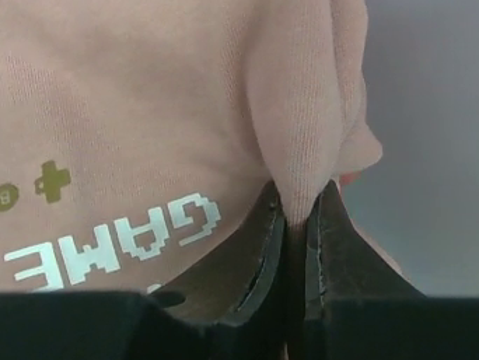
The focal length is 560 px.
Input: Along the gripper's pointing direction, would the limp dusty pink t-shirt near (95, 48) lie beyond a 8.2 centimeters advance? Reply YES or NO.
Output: NO.
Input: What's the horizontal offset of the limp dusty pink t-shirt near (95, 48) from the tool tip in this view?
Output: Left 58 millimeters.
